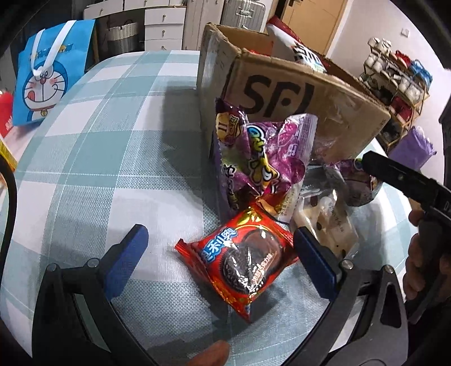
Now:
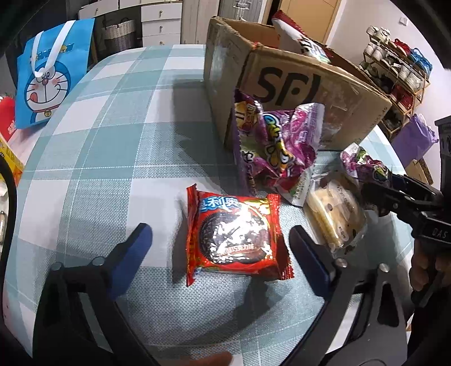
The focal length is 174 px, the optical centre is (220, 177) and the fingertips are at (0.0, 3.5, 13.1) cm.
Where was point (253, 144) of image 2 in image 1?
[236, 158]
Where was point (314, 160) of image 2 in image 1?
[304, 175]
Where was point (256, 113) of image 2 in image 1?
[239, 125]
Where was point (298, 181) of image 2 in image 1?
[284, 197]
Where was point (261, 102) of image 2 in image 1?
[246, 113]
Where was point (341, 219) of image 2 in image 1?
[330, 239]
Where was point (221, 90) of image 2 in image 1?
[210, 99]
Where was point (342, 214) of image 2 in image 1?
[332, 233]
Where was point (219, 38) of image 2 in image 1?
[211, 44]
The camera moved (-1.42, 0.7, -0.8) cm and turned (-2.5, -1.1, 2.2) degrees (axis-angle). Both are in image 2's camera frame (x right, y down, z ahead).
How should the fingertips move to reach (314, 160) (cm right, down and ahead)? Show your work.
Match in image 1: (304, 175)
Lens distortion: too large to triangulate
Depth ≈ 17.4 cm
Right of the camera ≈ 10.5 cm
Down from the camera ≈ -1.9 cm
Offset = (right, down, depth) - fingertips = (10.5, -1.9, 17.4) - (0.0, 3.5, 13.1) = (10.5, -5.4, 4.3) cm
Between the fingers? no
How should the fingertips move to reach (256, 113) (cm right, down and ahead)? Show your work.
Match in image 1: (239, 125)
Lens distortion: too large to triangulate
Depth ≈ 14.1 cm
Right of the camera ≈ 3.1 cm
Down from the camera ≈ -5.5 cm
Offset = (right, down, depth) - fingertips = (3.1, -5.5, 14.1) - (0.0, 3.5, 13.1) = (3.1, -9.0, 1.0) cm
Between the fingers? no
